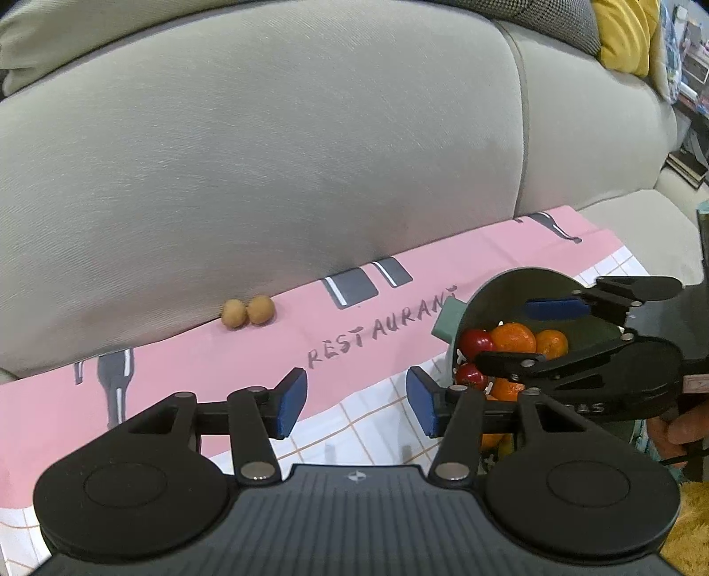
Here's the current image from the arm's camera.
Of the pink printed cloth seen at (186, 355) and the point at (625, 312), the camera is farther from the pink printed cloth seen at (186, 355).
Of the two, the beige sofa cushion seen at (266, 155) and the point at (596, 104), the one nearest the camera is the beige sofa cushion seen at (266, 155).
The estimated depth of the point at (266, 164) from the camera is 25.9 centimeters.
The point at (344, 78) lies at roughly 25.0 centimeters from the camera.
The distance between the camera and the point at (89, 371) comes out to 24.7 centimeters.
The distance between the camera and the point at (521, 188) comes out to 40.7 centimeters.
